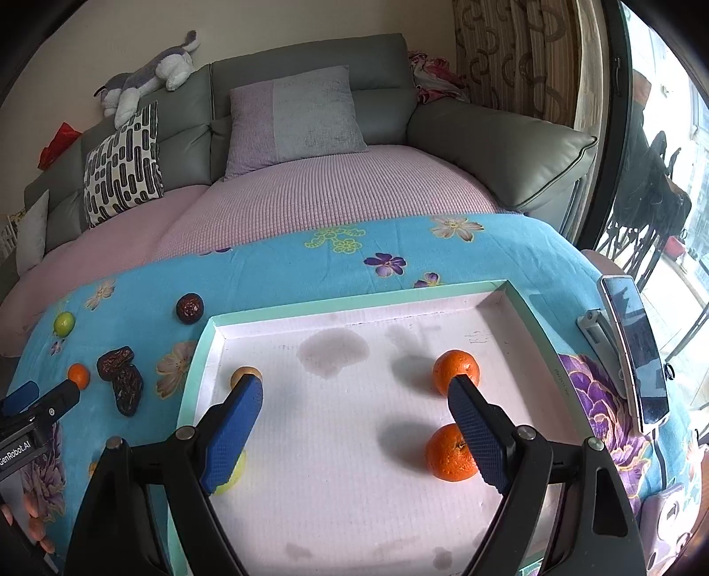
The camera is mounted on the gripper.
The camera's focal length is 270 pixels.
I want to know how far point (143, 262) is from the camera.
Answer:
Approximately 46.0 centimetres.
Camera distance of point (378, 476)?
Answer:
Close to 15.3 centimetres.
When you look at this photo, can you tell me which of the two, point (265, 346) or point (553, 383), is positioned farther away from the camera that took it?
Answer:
It would be point (265, 346).
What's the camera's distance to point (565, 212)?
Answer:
I'd say 45.5 centimetres.
